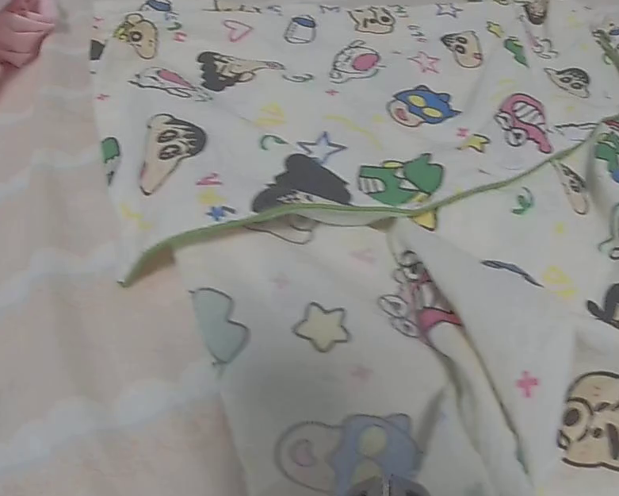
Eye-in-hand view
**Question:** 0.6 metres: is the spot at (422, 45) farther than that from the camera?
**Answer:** nope

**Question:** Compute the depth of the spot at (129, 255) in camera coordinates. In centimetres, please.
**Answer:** 18.8 centimetres

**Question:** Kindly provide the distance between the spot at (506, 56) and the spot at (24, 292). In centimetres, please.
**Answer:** 34.7 centimetres

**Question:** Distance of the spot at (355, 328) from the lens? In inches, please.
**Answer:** 6.8 inches

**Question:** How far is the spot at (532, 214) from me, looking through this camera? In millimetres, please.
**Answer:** 203 millimetres

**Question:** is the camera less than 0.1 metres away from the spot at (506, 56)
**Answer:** nope

